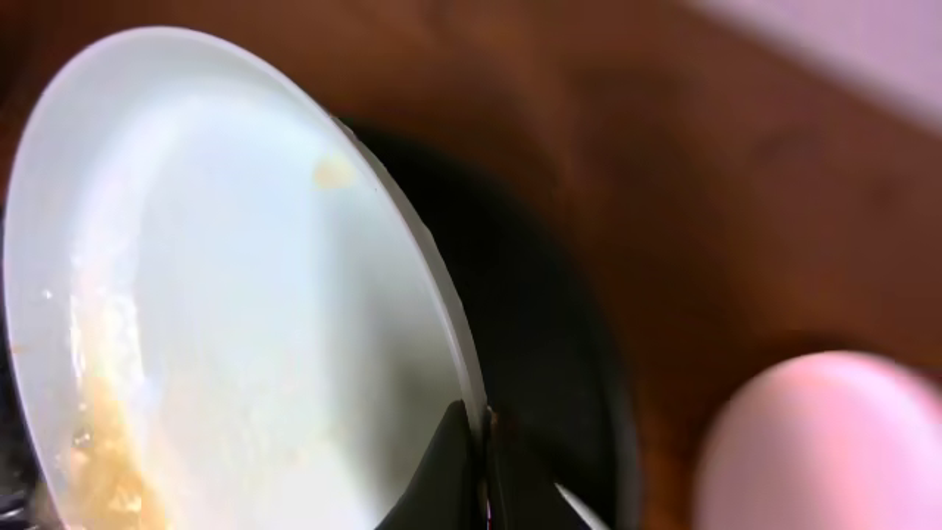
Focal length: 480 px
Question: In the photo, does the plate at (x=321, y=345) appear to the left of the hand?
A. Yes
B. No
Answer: A. Yes

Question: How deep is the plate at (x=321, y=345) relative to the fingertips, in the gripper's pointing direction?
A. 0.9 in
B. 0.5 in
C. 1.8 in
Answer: B. 0.5 in

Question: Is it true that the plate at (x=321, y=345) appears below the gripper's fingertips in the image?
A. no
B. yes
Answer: A. no

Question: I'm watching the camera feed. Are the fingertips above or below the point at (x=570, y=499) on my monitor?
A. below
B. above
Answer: B. above

